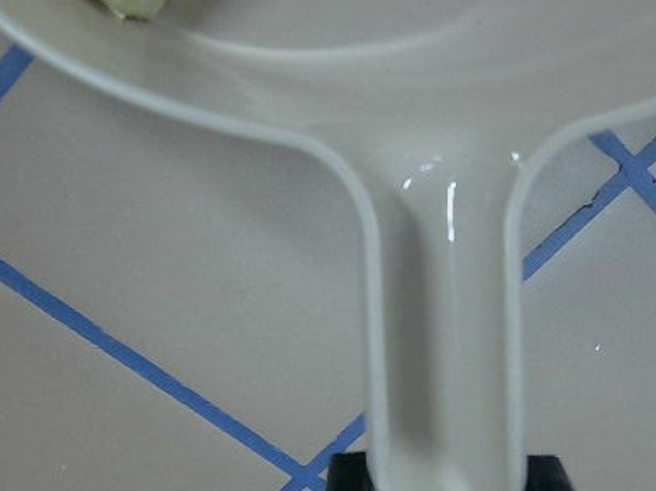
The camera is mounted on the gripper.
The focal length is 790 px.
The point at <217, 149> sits 0.36 m from the camera.
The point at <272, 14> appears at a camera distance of 0.20 m.
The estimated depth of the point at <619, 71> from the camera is 0.17 m.
